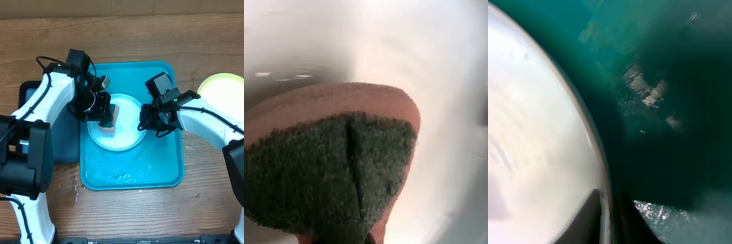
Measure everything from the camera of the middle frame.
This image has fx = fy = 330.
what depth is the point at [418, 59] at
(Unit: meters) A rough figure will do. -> 0.13 meters
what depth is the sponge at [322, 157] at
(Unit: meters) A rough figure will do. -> 0.08 meters
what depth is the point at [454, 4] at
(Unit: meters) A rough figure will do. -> 0.13 meters
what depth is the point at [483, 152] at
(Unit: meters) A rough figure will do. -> 0.18 meters
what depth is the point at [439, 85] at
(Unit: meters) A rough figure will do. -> 0.14 meters
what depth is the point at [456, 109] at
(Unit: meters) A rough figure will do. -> 0.15 meters
